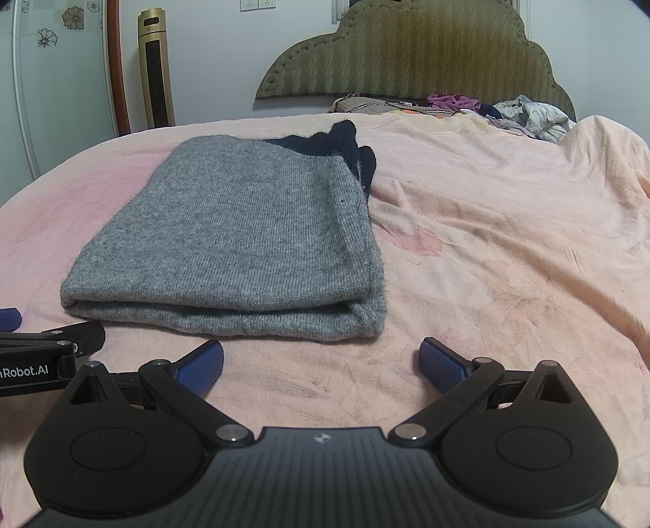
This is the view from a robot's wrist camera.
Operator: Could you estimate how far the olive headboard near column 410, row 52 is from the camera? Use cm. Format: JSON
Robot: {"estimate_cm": 115.5}
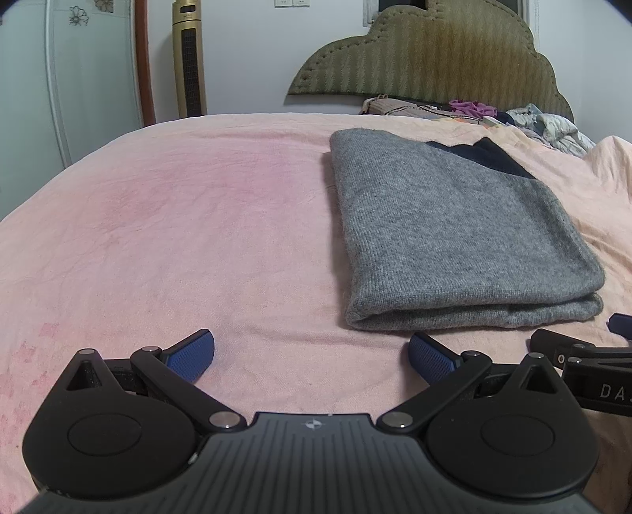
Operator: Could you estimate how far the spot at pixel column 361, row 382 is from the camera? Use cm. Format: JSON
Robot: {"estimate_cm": 14.0}
